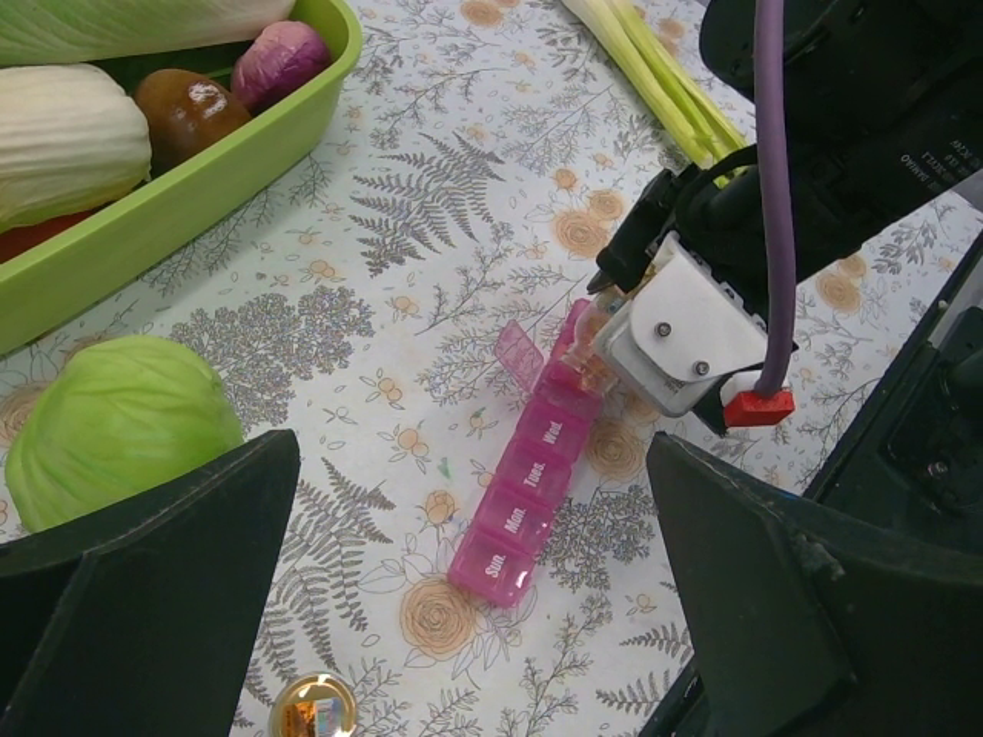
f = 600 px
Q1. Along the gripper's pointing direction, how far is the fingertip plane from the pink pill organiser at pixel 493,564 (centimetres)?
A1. 4.0 cm

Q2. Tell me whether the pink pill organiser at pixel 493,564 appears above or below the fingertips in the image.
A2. below

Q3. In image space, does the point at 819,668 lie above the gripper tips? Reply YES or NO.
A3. NO

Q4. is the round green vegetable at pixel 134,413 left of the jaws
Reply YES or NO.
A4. YES

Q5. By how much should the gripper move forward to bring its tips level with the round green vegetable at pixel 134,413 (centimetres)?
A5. 5.6 cm

